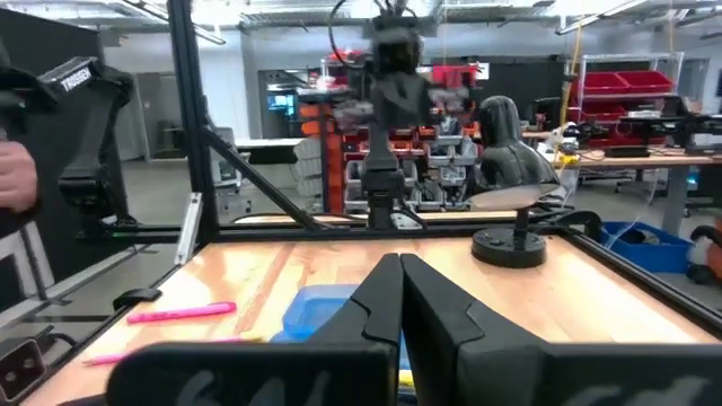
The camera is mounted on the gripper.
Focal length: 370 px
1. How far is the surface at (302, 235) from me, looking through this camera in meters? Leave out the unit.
0.756
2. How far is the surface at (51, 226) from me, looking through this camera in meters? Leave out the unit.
2.155
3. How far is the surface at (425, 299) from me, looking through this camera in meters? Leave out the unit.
0.074
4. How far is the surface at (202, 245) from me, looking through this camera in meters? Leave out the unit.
0.741
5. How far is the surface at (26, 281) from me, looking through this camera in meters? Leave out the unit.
2.046
